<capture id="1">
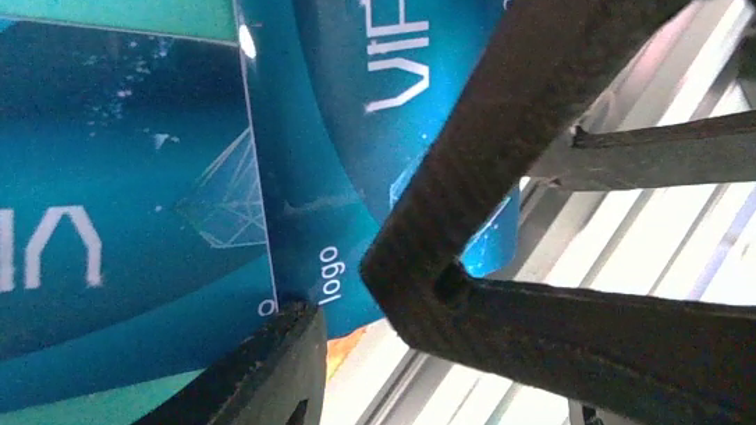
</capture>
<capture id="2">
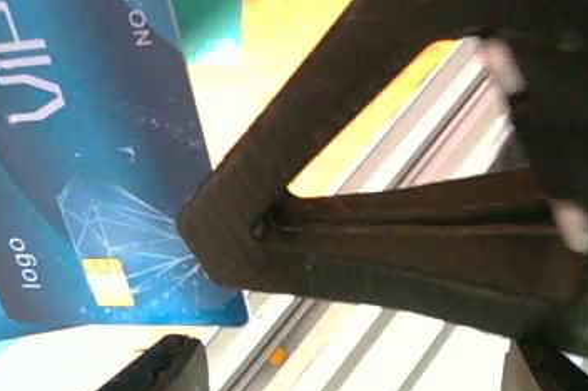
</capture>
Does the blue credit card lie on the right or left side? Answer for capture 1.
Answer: Left
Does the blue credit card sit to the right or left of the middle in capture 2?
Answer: Left
